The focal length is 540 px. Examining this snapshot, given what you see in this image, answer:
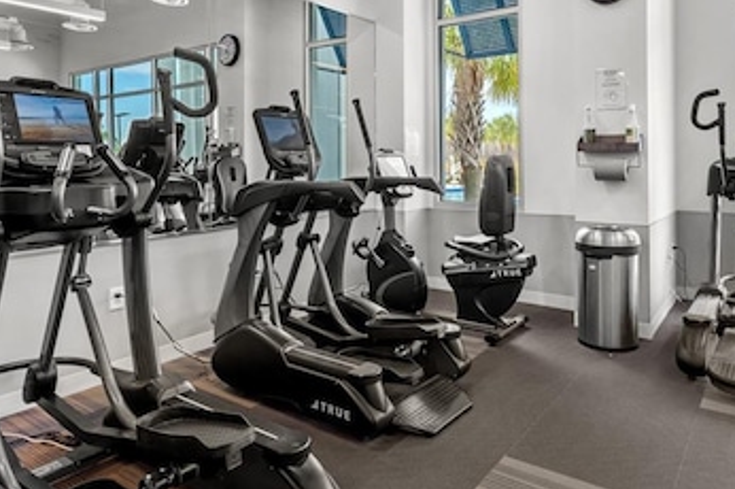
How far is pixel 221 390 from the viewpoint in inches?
138

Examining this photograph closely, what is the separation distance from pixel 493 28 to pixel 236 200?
3667 mm

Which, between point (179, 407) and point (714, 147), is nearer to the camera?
point (179, 407)

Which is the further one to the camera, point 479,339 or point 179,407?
point 479,339

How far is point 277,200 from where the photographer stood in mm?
3070

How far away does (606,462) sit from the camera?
261 centimetres

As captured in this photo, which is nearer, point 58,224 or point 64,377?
point 58,224

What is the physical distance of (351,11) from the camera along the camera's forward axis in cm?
529

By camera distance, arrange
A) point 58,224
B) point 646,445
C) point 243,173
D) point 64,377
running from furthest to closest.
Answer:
1. point 243,173
2. point 64,377
3. point 646,445
4. point 58,224

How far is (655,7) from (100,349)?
441 cm

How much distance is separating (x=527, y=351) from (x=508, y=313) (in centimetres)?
97

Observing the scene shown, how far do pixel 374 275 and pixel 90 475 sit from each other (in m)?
2.30

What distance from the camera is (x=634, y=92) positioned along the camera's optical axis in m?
4.00

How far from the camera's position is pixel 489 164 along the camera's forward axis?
413 cm

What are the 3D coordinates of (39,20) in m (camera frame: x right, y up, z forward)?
(-1.95, 1.36, 3.24)

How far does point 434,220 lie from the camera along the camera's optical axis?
19.2 feet

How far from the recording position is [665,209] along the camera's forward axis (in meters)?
4.59

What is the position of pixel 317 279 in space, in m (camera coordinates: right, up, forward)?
(-0.32, -0.21, 3.82)

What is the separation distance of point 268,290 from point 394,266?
3.77 ft

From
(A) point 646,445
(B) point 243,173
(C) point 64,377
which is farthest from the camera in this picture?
(B) point 243,173

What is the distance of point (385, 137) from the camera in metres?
5.60

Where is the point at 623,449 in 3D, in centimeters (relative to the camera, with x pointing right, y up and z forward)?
(124, -96, 271)

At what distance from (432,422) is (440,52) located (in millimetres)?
4054
